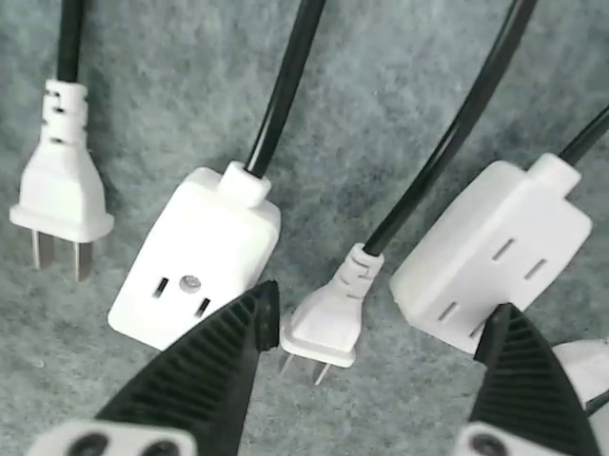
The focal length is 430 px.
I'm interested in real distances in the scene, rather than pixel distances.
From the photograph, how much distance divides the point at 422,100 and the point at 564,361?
9.2 cm

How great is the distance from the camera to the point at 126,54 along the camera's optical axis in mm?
110

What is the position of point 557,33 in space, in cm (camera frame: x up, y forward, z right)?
(4.8, 10.6, 6.1)

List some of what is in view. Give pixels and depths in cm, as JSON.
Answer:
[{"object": "small white two-prong plug", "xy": [328, 322], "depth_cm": 12.4}, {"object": "white outlet socket", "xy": [194, 257], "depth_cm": 11.4}]

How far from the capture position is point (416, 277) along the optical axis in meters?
0.12

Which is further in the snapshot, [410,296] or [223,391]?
[410,296]

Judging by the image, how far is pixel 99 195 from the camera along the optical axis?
118mm

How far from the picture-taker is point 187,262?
0.12 meters

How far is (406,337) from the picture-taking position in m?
0.14

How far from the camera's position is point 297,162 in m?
0.12

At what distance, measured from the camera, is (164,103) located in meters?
0.12

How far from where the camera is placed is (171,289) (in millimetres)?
118

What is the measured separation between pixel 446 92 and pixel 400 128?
0.048 ft

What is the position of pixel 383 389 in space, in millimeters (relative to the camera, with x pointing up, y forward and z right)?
(-57, 153, 25)

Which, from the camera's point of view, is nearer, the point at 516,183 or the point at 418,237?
the point at 516,183

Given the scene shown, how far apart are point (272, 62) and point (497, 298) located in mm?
87

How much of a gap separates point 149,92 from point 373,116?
0.195 ft
